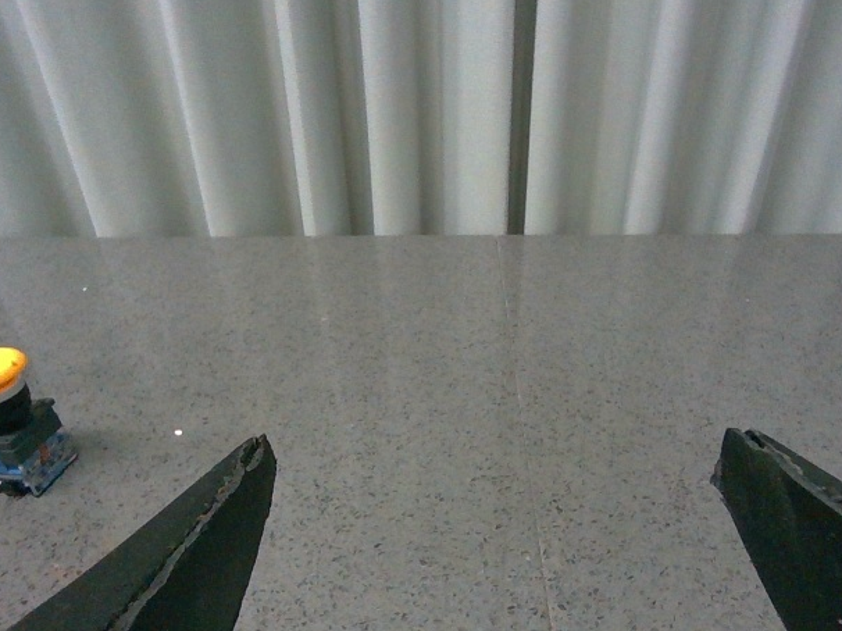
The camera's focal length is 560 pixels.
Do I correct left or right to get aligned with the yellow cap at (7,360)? left
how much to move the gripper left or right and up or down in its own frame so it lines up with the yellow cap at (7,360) left 23.5 centimeters, down 9.1 centimeters
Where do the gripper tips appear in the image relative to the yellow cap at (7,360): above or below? below
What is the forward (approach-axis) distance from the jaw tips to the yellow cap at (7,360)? about 16.5 centimeters
